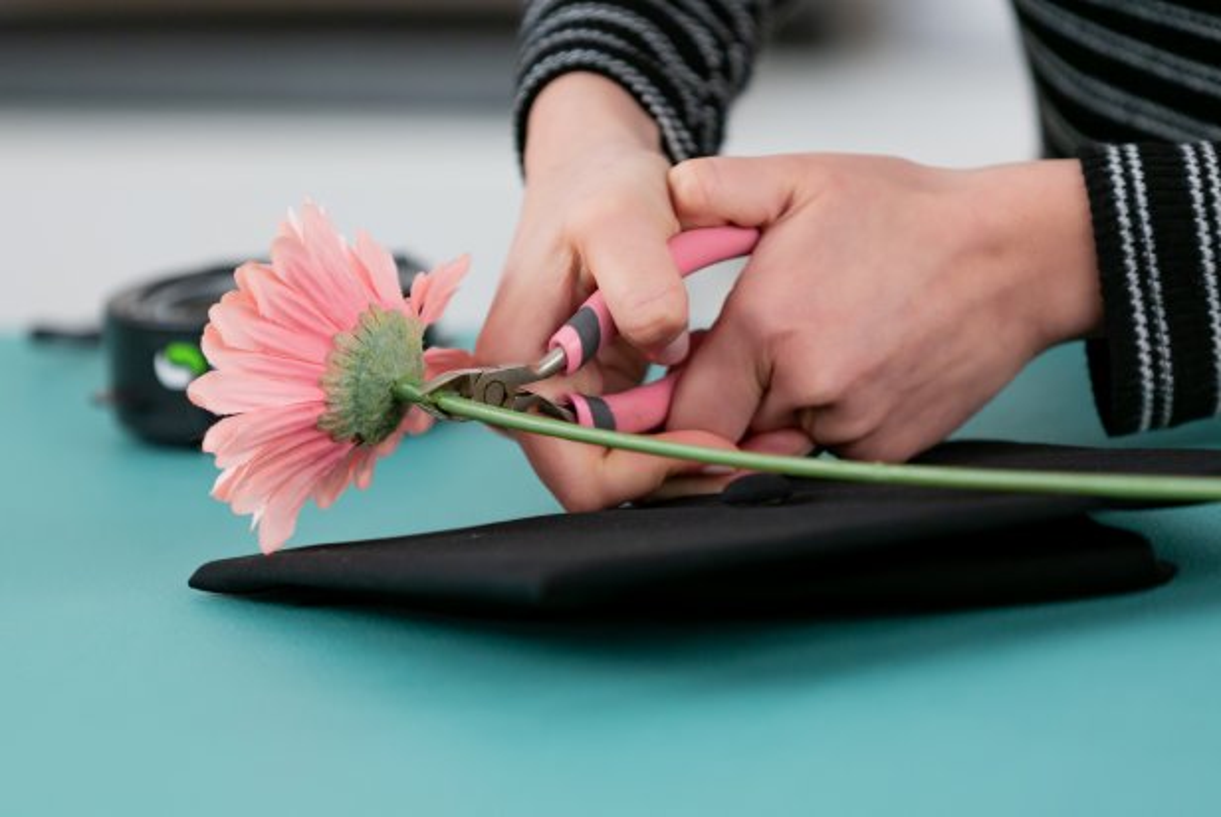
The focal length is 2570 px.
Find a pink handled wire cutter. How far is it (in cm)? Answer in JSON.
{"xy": [585, 350], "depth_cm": 71.3}
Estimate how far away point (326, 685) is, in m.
0.636
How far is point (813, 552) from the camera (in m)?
0.611
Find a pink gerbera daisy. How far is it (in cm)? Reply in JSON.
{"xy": [316, 371], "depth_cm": 66.6}
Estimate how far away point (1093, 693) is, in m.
0.608
